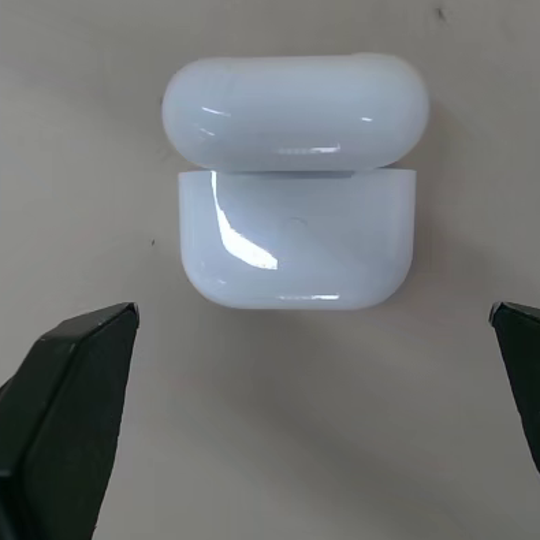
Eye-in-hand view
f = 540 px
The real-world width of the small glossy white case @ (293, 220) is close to 0.049 meters.
